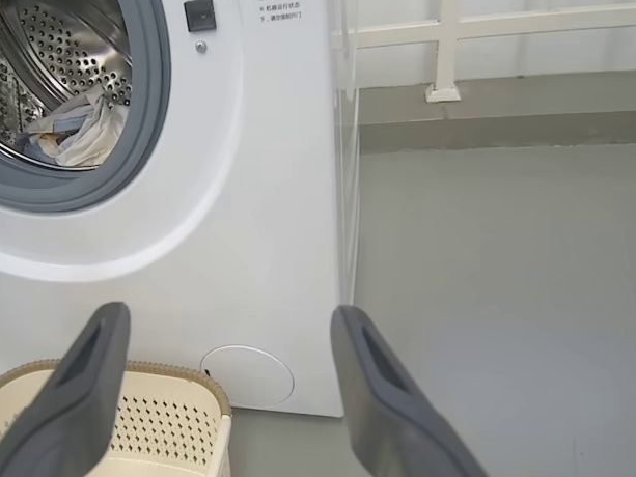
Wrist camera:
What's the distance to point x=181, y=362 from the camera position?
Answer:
About 0.540m
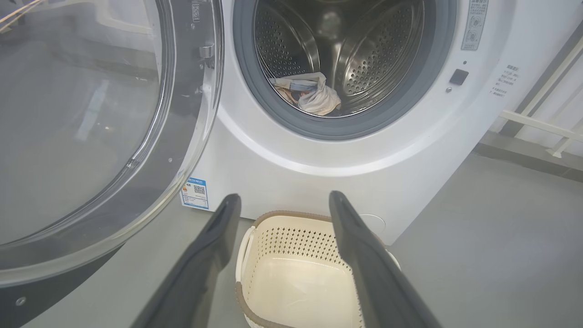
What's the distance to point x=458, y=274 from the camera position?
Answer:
About 0.559m
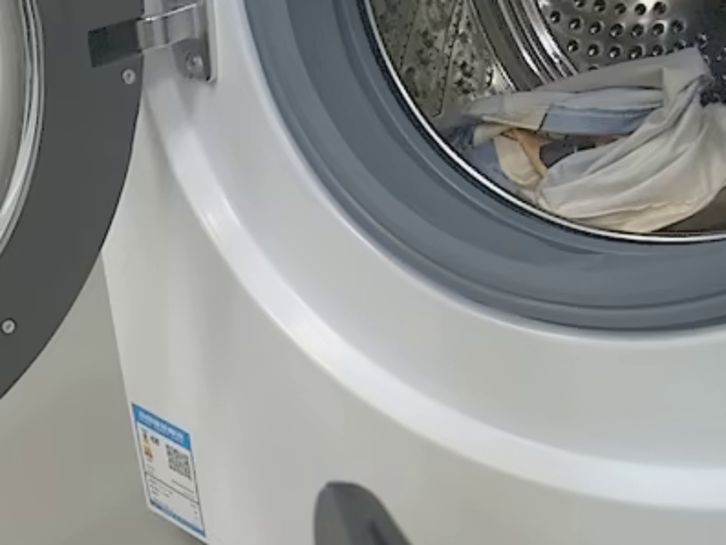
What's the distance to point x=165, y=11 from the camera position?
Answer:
About 0.459m
